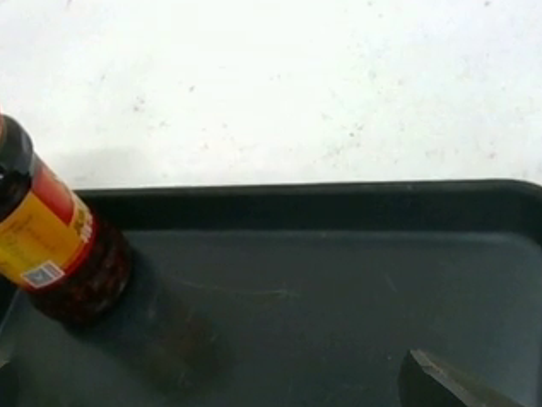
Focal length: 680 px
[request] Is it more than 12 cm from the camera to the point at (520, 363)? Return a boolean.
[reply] True
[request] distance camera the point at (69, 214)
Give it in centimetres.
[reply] 34.4 cm.
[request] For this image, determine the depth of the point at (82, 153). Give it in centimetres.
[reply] 48.1 cm.
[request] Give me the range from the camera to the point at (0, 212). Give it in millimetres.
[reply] 310 mm.
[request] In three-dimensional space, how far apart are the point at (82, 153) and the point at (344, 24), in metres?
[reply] 0.200 m.
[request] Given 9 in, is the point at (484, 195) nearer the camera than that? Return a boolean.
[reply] False
